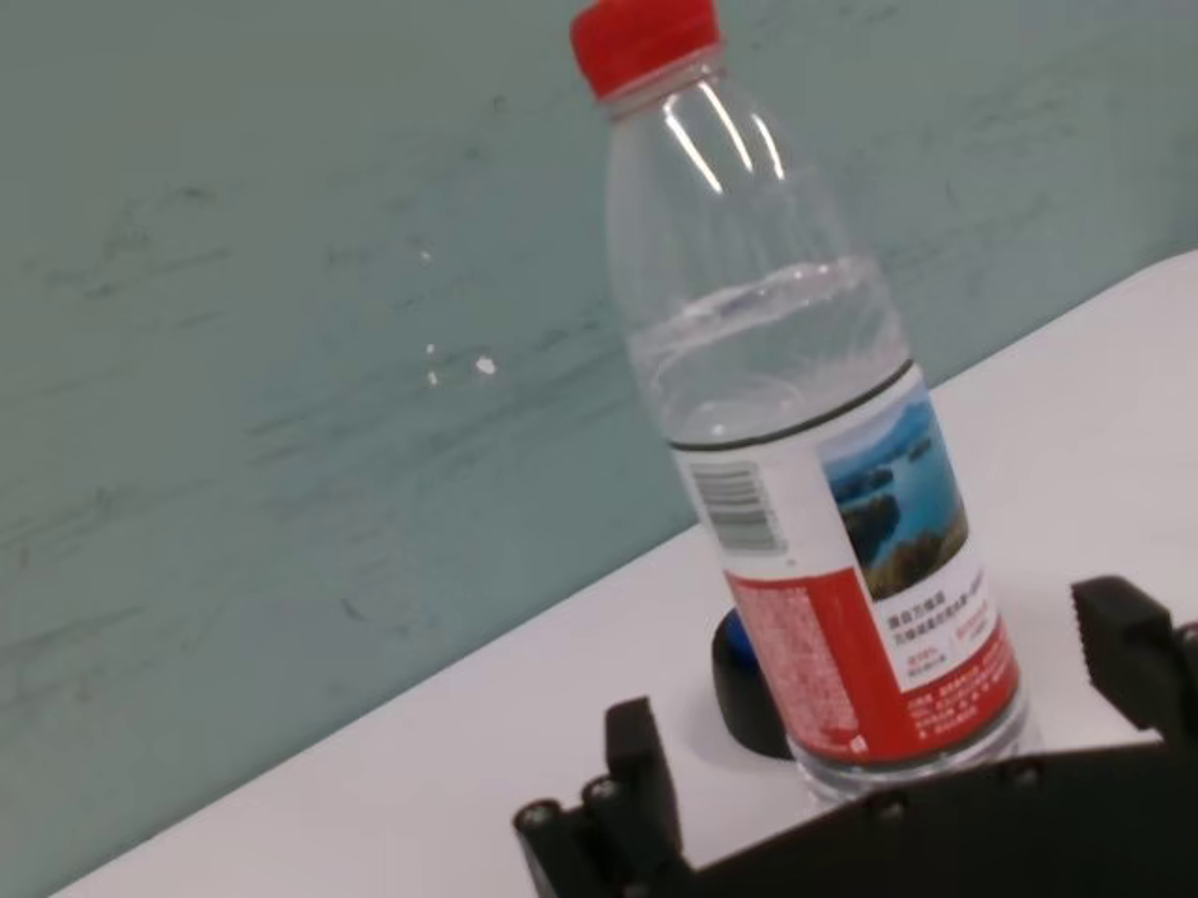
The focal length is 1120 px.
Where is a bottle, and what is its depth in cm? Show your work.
Location: (779, 378)
Opposite edges: (663, 434), (904, 337)
Span in pixels = sqrt((904 - 663)^2 + (434 - 337)^2) = 260 px
Physical span ≈ 6.1 cm
Depth = focal length * physical span / span in pixels = 1120 * 6.1 / 260 = 26.3 cm
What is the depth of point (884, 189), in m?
0.633
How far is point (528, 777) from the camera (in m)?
0.422
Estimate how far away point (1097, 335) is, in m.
0.643
